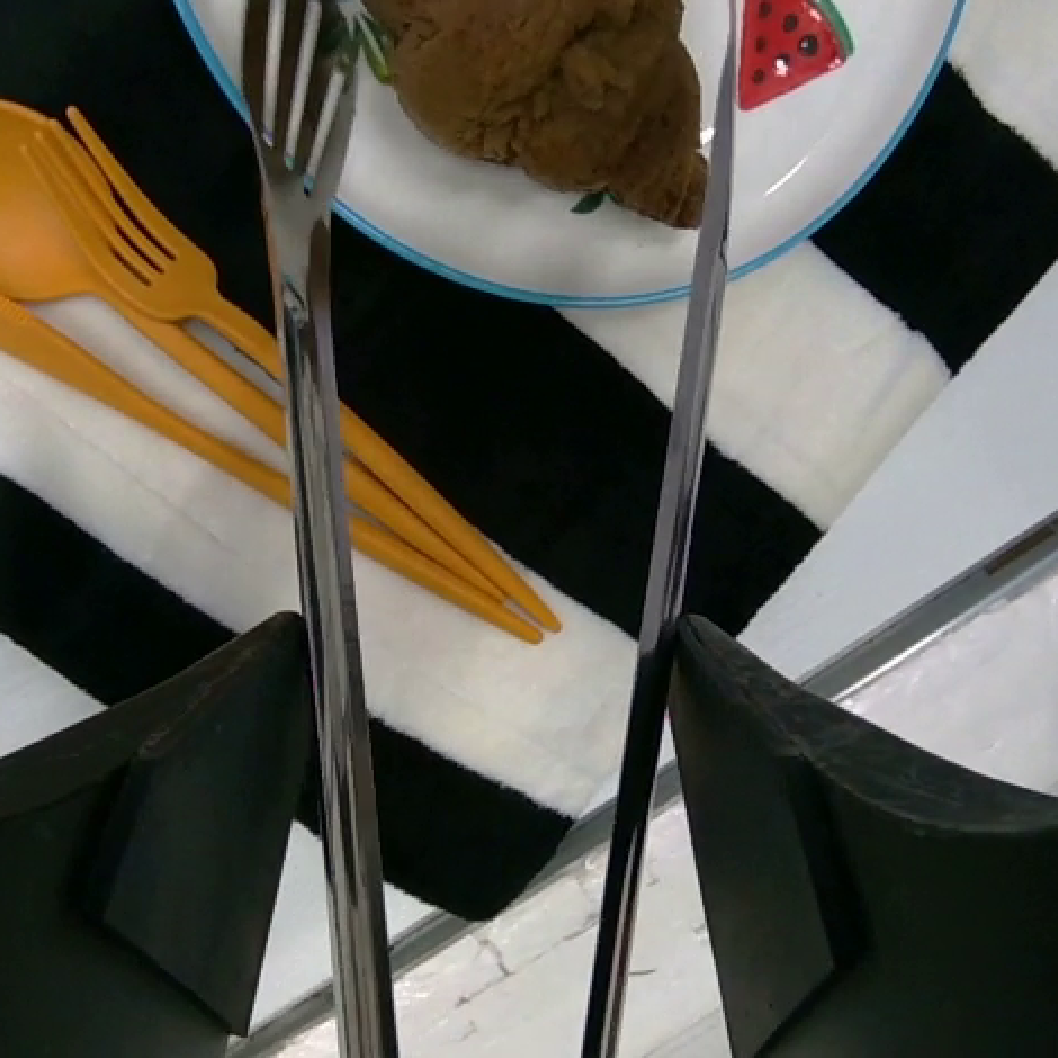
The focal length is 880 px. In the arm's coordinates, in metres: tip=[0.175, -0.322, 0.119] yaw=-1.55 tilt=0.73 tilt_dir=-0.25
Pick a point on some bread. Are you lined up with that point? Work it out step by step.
Bread: at (561, 79)
Where the gripper would land if lowered straight down: (422, 524)
Offset right in the picture ≈ 0.026 m
Offset up in the picture ≈ 0.101 m
Picture right, in the arm's axes = (cos(yaw), sin(yaw)) = (cos(-1.55), sin(-1.55)) = (0.021, -1.000)
Picture up, in the arm's axes = (-sin(yaw), cos(yaw)) = (1.000, 0.021)
Move = offset right × picture right + offset up × picture up = 0.026 × (0.021, -1.000) + 0.101 × (1.000, 0.021) = (0.102, -0.024) m
Goal = tip + move = (0.175, -0.322) + (0.102, -0.024) = (0.277, -0.346) m
Distance to move = √(0.102² + (-0.024)²) = 0.105 m
Lined up (within 0.02 m)? 0.105 ≥ 0.02, so no
